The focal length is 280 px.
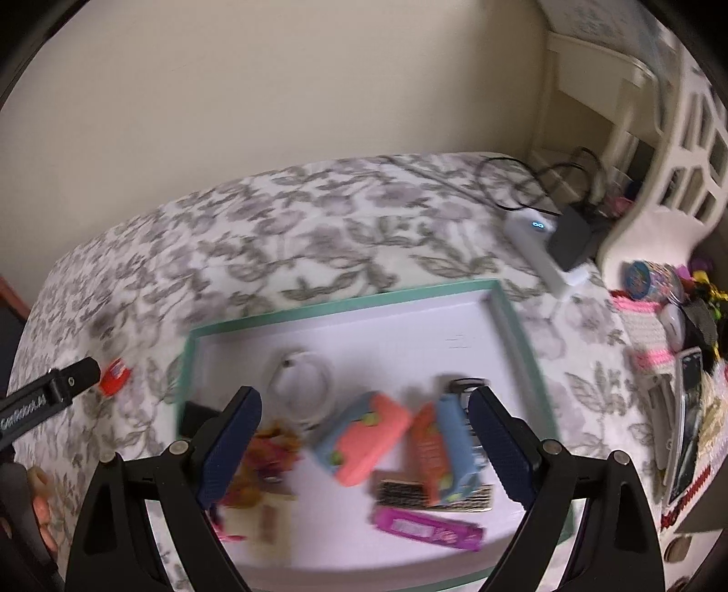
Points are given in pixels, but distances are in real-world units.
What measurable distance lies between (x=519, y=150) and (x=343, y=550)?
0.660 m

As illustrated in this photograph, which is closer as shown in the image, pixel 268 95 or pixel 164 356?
pixel 164 356

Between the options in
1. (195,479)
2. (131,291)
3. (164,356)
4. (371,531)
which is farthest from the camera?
(131,291)

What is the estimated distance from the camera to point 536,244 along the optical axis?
0.248 meters

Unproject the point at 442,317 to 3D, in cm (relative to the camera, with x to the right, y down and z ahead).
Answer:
(7.1, 0.4, 23.9)

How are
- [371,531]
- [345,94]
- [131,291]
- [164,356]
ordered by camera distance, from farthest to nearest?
[345,94] > [131,291] > [164,356] > [371,531]

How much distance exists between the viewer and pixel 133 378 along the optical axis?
232 mm

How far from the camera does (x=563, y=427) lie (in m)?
0.175

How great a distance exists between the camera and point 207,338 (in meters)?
0.234

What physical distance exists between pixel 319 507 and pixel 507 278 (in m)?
0.269

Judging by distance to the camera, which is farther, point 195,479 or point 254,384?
point 254,384

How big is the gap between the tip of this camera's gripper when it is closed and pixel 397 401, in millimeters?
85

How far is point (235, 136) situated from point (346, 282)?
13.85 inches

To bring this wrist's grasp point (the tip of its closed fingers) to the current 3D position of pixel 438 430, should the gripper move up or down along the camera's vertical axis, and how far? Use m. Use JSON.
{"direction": "down", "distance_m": 0.036}

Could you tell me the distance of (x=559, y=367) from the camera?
0.203 metres

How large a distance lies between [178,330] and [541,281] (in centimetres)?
39.8

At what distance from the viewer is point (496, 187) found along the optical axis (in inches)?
13.57

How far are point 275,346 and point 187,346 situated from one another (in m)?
0.085

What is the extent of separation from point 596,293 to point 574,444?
0.581 feet

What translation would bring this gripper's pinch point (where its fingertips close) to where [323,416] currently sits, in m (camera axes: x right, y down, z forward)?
(-0.031, 0.042, 0.071)

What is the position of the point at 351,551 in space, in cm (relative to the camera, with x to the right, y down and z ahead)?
(-0.8, 16.9, 14.5)

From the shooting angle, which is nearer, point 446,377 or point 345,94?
point 446,377

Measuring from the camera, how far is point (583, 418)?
0.572 ft

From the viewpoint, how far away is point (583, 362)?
201 millimetres

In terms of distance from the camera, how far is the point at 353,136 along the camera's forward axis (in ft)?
1.329

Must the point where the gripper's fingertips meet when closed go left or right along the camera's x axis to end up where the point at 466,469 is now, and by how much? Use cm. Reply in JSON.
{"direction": "right", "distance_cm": 5.6}

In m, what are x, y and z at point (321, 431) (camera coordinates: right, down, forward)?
(-0.031, 0.089, 0.197)
